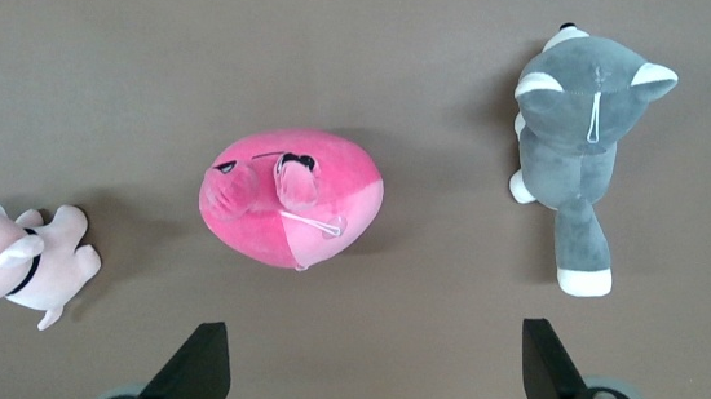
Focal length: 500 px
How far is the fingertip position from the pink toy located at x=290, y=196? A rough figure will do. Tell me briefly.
approx 11 inches

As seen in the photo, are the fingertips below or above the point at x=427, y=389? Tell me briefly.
In the photo, the fingertips are above the point at x=427, y=389.

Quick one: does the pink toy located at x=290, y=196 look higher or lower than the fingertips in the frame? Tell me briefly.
The pink toy located at x=290, y=196 is higher in the frame.

